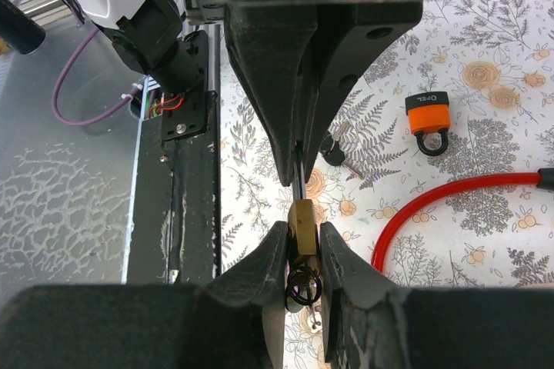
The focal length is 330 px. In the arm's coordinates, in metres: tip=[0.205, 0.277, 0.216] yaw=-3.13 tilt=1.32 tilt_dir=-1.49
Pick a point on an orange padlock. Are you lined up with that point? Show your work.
Orange padlock: at (426, 105)
Where the gripper would land if lowered vertically: (304, 229)
Gap right in the picture: about 0.088 m
Gap up in the picture: about 0.188 m
Picture right, in the arm's axes = (cos(yaw), sin(yaw)) = (cos(-3.13), sin(-3.13)) = (-1.000, -0.012)
Picture up, in the arm's axes = (-sin(yaw), cos(yaw)) = (0.012, -1.000)
Move = gap right * picture right + gap up * picture up = 0.088 * (-1.000, -0.012) + 0.188 * (0.012, -1.000) = (-0.086, -0.189) m
Goal = tip + move = (0.205, 0.277) + (-0.086, -0.189) = (0.119, 0.088) m
Length of the move = sqrt((-0.086)^2 + (-0.189)^2) = 0.208 m
Lined up (within 0.02 m)? 0.208 >= 0.02, so no
